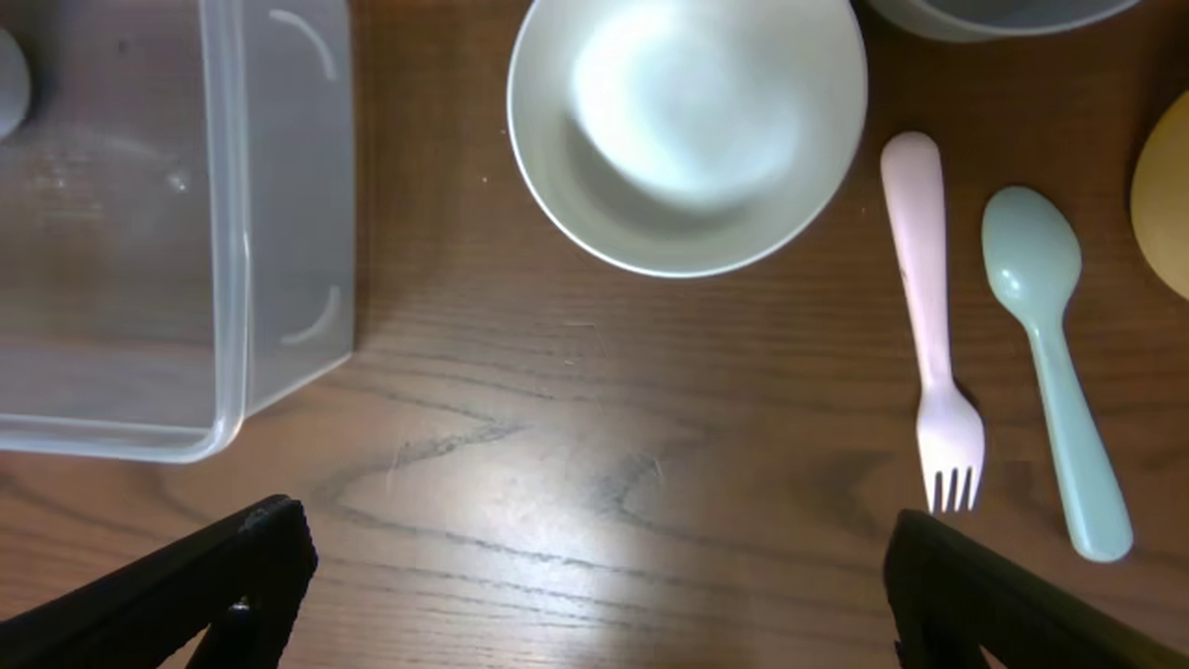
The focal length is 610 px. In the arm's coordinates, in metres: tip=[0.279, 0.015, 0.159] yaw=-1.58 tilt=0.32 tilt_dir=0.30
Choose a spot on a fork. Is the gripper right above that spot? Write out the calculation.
Fork: pixel (952, 443)
Where the gripper would land: (630, 362)
Gap right in the image ≈ 0.134 m
Gap up in the image ≈ -0.029 m
Image right, in the arm's axes = (cos(yaw), sin(yaw)) = (cos(-1.58), sin(-1.58)) = (-0.009, -1.000)
Image up, in the arm's axes = (-sin(yaw), cos(yaw)) = (1.000, -0.009)
Move = gap right × image right + gap up × image up = 0.134 × (-0.009, -1.000) + (-0.029) × (1.000, -0.009) = (-0.030, -0.134) m
Target = tip + move = (0.279, 0.015) + (-0.030, -0.134) = (0.249, -0.119) m
Length of the move = √((-0.030)² + (-0.134)²) = 0.137 m
Lined up (within 0.02 m)? 0.137 ≥ 0.02, so no
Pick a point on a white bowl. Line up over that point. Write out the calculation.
White bowl: pixel (688, 101)
Where the gripper would land: (630, 362)
Gap right in the image ≈ 0.022 m
Gap up in the image ≈ 0.108 m
Image right, in the arm's axes = (cos(yaw), sin(yaw)) = (cos(-1.58), sin(-1.58)) = (-0.009, -1.000)
Image up, in the arm's axes = (-sin(yaw), cos(yaw)) = (1.000, -0.009)
Move = gap right × image right + gap up × image up = 0.022 × (-0.009, -1.000) + 0.108 × (1.000, -0.009) = (0.108, -0.023) m
Target = tip + move = (0.279, 0.015) + (0.108, -0.023) = (0.387, -0.008) m
Length of the move = √(0.108² + (-0.023)²) = 0.110 m
Lined up already (within 0.02 m)? 0.110 ≥ 0.02, so no
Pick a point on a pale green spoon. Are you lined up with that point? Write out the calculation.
Pale green spoon: pixel (1030, 242)
Where the gripper would land: (630, 362)
Gap right in the image ≈ 0.155 m
Gap up in the image ≈ 0.053 m
Image right, in the arm's axes = (cos(yaw), sin(yaw)) = (cos(-1.58), sin(-1.58)) = (-0.009, -1.000)
Image up, in the arm's axes = (-sin(yaw), cos(yaw)) = (1.000, -0.009)
Move = gap right × image right + gap up × image up = 0.155 × (-0.009, -1.000) + 0.053 × (1.000, -0.009) = (0.052, -0.155) m
Target = tip + move = (0.279, 0.015) + (0.052, -0.155) = (0.331, -0.140) m
Length of the move = √(0.052² + (-0.155)²) = 0.163 m
Lined up (within 0.02 m)? 0.163 ≥ 0.02, so no
